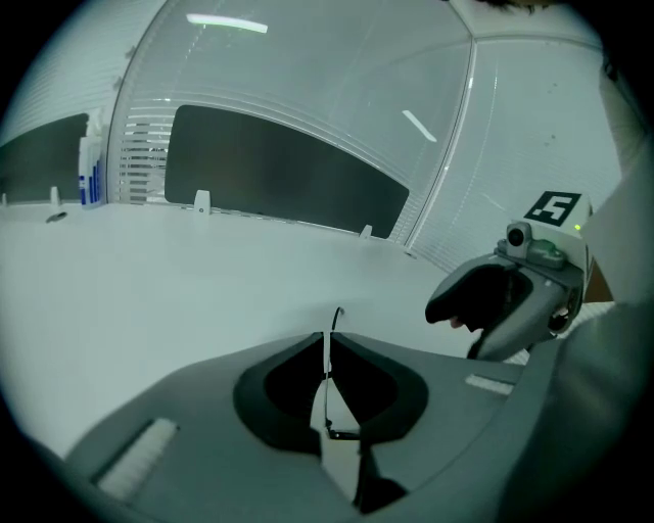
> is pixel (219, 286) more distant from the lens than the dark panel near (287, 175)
Nope
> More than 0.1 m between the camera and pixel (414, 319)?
Yep
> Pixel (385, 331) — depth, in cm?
~19 cm
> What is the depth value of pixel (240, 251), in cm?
~25 cm
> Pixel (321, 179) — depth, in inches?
~16 in
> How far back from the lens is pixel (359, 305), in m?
~0.23 m
